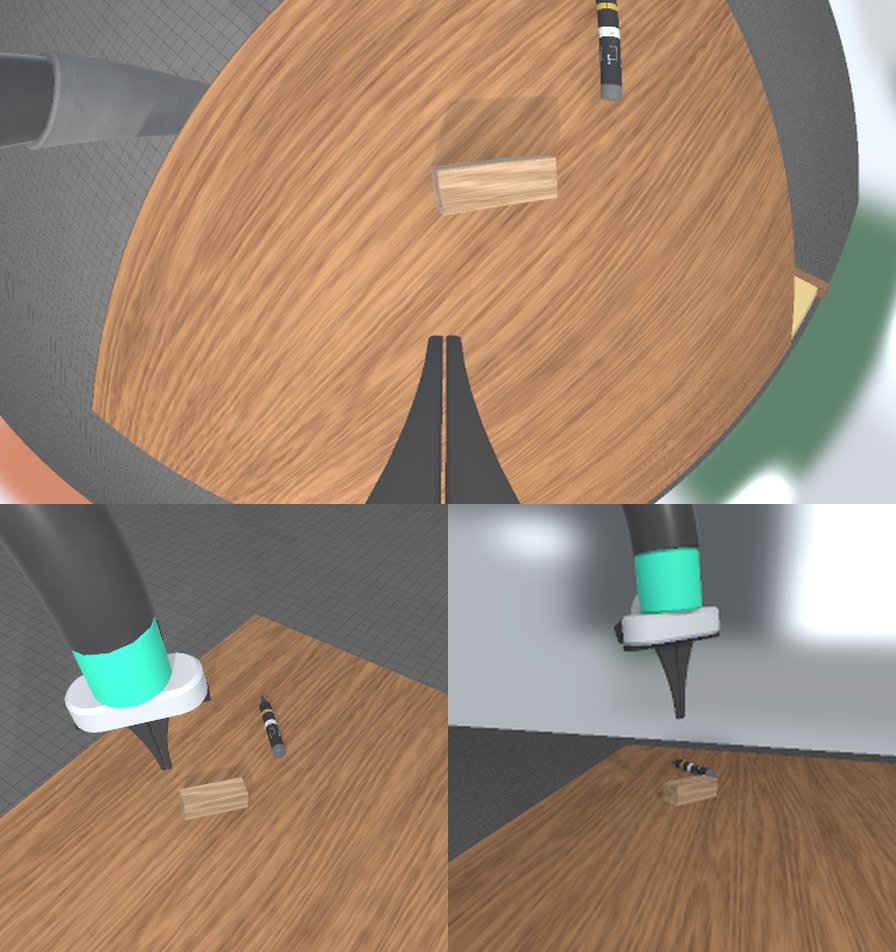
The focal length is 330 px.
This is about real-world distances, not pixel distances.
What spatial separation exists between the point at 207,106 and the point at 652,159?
35.0 cm

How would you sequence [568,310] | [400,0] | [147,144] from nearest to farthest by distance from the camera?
[400,0] → [568,310] → [147,144]

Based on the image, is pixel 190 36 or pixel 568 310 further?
pixel 190 36

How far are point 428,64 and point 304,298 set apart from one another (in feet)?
0.599

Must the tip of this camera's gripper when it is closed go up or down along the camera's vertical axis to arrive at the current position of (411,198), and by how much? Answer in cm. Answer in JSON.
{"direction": "up", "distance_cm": 6.7}

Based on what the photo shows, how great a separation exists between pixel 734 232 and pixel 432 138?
0.380 metres

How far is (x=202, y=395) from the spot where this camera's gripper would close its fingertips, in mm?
283

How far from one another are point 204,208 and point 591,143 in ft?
0.948

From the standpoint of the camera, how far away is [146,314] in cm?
19.8

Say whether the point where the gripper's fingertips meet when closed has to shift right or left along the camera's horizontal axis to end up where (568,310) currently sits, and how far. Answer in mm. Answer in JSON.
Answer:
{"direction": "right", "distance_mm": 108}

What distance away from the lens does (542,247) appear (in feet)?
0.814

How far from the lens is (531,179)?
20.0cm

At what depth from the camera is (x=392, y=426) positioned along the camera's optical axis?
0.924 ft

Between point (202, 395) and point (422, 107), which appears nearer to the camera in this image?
point (422, 107)

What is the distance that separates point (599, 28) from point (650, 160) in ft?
0.393

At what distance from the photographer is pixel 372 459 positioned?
295 mm

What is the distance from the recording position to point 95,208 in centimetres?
68.0

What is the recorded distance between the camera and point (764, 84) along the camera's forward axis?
40.92 inches

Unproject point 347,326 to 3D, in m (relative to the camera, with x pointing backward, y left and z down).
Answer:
(-0.238, 0.076, 0.056)

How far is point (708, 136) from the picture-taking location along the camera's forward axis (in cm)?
24.8

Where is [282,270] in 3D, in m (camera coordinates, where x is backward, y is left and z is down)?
(-0.214, 0.118, 0.012)

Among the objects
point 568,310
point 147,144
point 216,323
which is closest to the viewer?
point 216,323

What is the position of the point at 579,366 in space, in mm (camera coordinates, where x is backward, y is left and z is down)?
(-303, -133, 116)

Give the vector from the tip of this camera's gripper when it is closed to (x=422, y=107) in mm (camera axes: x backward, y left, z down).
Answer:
(-84, 15, -124)

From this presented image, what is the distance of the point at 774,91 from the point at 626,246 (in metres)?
2.107

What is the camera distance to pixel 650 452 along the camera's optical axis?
0.439 m

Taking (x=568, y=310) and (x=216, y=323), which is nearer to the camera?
(x=216, y=323)
